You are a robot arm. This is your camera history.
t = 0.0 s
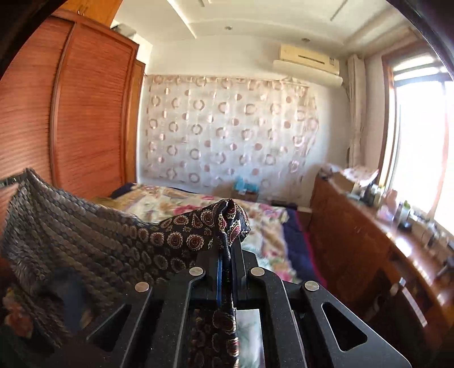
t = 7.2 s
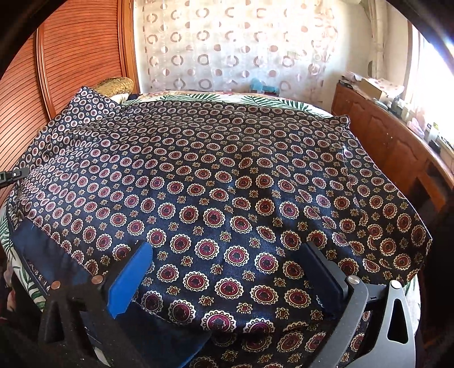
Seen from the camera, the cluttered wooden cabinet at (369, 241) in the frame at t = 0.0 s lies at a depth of 0.9 m.
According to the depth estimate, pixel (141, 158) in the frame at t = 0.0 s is 2.3 m from the camera.
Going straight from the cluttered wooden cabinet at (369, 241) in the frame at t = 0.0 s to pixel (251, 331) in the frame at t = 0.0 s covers 1.1 m.
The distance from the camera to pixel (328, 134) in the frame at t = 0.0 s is 1.8 m.
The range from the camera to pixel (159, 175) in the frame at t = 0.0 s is 2.3 m.
